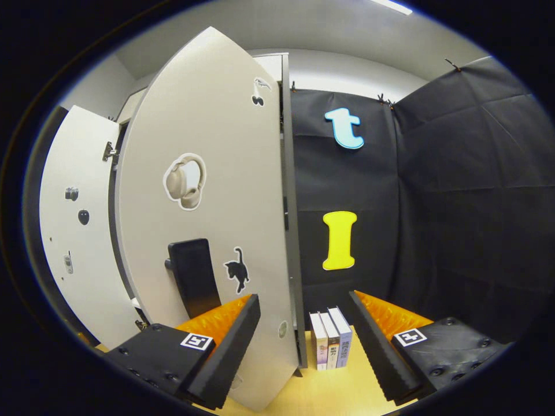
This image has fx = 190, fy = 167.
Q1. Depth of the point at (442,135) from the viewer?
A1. It's about 18.7 inches away.

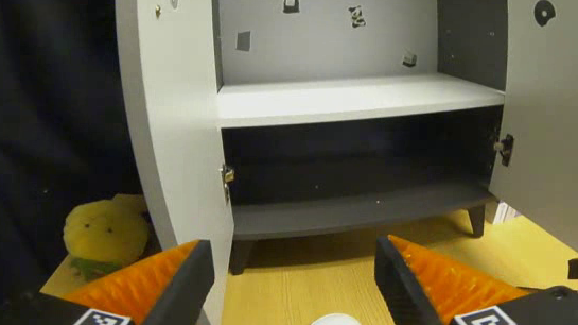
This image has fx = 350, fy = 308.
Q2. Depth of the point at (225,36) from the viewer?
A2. It's about 25.0 inches away.

